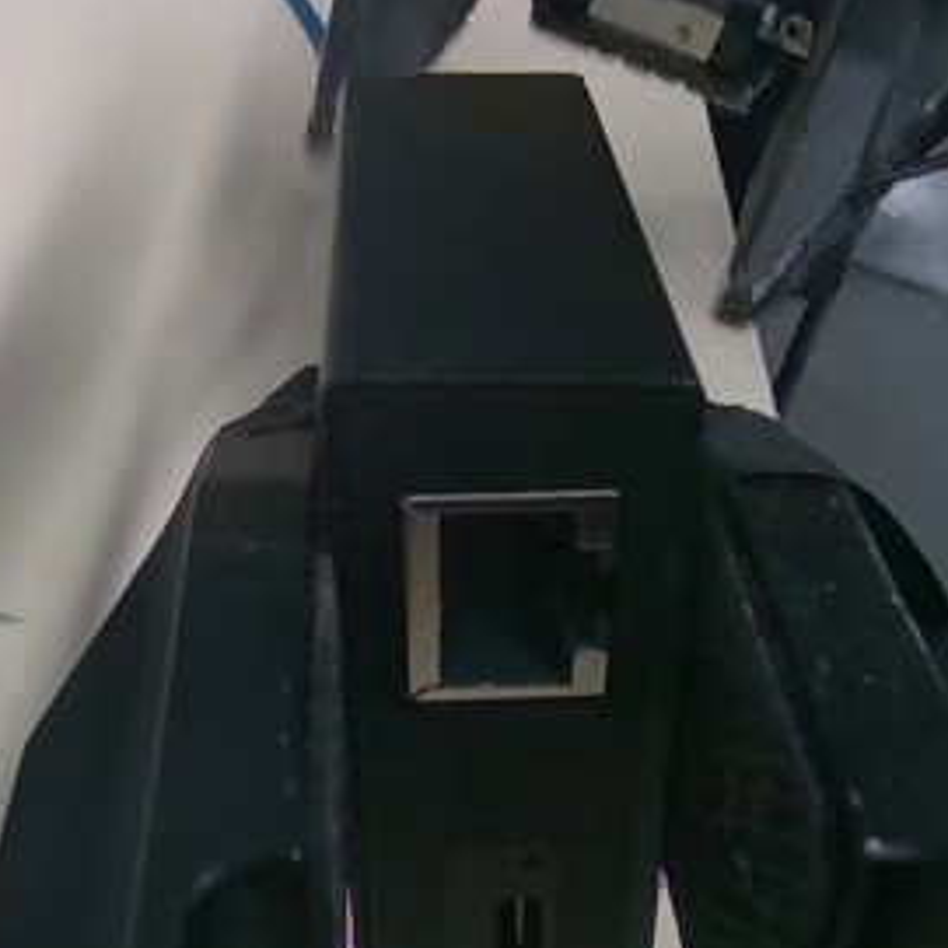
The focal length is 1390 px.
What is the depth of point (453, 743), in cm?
7.9
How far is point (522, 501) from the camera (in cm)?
7.4
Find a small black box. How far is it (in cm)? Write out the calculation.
Position in the image: (512, 397)
Edges: (337, 578), (683, 578)
Size in pixels = 683 - 337 = 346 px
Physical size ~ 1.9 cm
Distance = focal length * physical size / size in pixels = 1390 * 1.9 / 346 = 7.6 cm
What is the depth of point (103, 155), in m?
0.313
